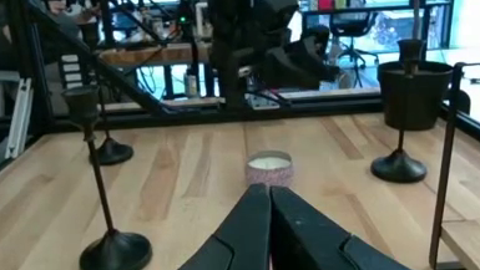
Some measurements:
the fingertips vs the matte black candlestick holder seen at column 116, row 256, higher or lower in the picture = higher
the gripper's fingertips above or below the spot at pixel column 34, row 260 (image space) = above
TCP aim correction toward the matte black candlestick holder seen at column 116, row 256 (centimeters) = left: 12.2, then down: 17.9
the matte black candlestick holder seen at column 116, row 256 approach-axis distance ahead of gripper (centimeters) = 21.3
